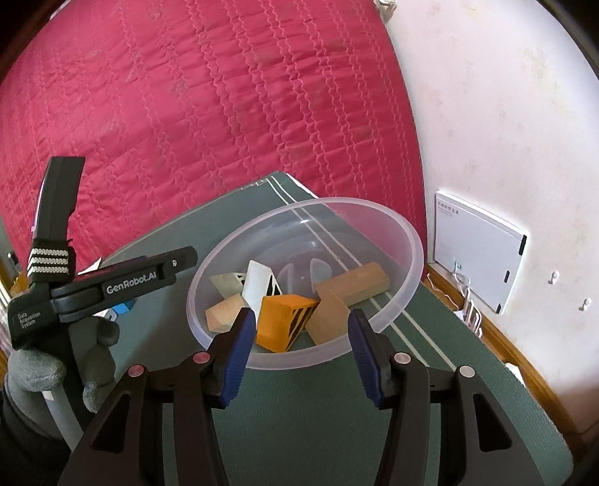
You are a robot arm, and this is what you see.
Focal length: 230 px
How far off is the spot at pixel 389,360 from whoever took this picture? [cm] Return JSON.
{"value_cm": 7.4}

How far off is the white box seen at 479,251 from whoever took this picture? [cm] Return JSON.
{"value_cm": 60.5}

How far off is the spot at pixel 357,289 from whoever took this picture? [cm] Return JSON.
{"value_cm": 18.3}

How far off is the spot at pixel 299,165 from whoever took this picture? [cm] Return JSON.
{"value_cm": 62.3}

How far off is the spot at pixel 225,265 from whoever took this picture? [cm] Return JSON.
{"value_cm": 26.1}

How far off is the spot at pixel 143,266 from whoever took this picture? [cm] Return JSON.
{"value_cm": 11.8}

